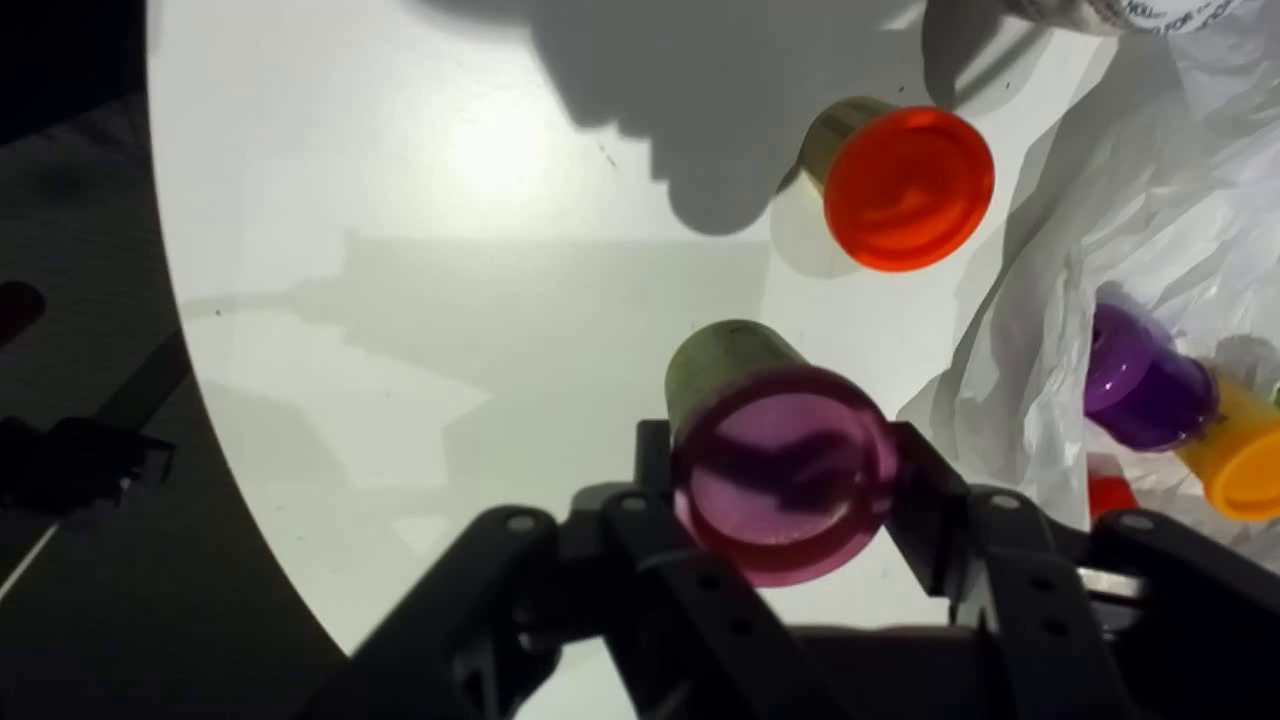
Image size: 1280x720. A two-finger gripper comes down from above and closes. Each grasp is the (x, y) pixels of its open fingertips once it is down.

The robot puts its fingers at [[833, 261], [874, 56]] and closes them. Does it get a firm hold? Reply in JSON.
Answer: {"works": true}

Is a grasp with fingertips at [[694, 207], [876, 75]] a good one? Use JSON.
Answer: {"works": false, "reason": "finger_hits_object"}

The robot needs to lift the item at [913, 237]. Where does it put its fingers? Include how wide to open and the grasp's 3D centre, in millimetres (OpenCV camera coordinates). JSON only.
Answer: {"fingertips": [[804, 249], [959, 74]], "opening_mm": 73, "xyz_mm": [79, -67, 248]}

